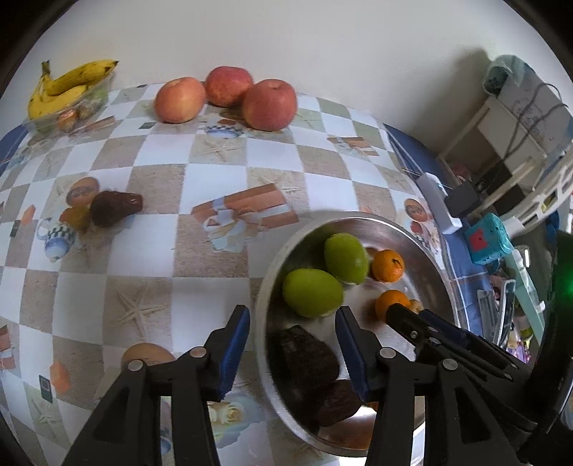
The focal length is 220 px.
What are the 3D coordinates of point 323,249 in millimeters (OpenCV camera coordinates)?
(30, -3, 201)

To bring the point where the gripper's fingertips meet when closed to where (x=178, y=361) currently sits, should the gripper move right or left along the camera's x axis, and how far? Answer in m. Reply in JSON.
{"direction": "left", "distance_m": 0.044}

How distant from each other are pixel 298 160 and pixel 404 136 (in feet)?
1.23

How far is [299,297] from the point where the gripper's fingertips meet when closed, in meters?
0.03

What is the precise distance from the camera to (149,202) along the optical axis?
0.18m

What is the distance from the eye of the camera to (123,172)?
17.8 centimetres

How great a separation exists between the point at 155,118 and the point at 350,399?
0.40 meters

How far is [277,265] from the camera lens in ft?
0.53

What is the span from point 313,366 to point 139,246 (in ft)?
0.57

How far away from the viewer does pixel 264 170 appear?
22.9 cm

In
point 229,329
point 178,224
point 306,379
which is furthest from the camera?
point 178,224

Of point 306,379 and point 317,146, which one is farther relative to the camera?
point 317,146

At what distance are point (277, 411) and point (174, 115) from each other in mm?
327

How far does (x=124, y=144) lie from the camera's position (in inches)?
7.54

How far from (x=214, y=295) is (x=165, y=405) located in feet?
0.33

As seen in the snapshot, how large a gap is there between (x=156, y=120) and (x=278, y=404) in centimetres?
35.9

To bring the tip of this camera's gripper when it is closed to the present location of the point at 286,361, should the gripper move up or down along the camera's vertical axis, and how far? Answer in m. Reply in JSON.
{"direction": "down", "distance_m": 0.045}

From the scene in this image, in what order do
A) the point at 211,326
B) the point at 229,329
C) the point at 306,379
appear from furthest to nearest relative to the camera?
1. the point at 211,326
2. the point at 306,379
3. the point at 229,329

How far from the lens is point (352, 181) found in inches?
10.38

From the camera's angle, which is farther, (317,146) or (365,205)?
(317,146)

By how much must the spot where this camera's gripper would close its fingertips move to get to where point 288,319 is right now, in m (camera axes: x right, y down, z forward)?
(-0.001, 0.020, 0.043)

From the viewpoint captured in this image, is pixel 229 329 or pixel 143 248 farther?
pixel 143 248

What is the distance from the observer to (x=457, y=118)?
0.38 m

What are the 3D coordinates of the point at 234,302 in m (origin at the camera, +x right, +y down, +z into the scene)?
(-0.045, 0.041, 0.171)

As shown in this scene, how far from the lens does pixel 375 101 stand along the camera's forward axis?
38.0 centimetres

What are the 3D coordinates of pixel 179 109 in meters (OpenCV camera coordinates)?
(-0.139, -0.179, 0.209)

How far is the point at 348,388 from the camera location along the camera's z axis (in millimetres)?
142
